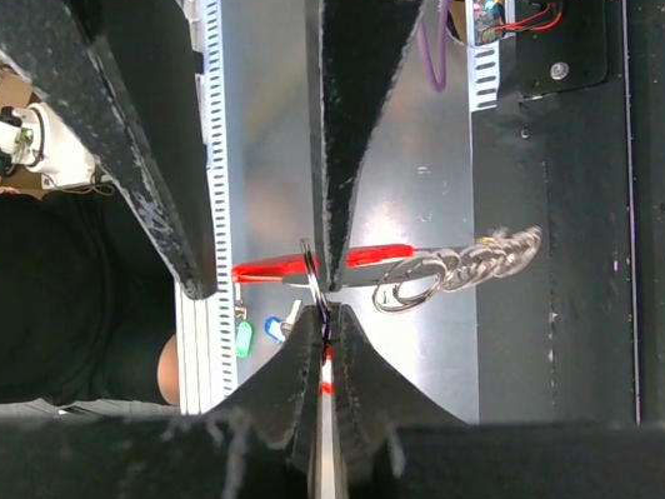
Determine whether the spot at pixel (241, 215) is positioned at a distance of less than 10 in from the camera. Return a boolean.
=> False
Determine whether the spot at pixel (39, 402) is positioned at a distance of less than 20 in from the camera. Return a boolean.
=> False
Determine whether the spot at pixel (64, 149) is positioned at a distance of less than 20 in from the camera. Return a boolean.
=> False
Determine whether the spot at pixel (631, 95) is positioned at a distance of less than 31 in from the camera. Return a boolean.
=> True
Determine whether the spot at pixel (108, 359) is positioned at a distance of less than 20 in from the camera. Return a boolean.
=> False
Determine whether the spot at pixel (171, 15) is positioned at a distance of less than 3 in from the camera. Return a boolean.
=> False
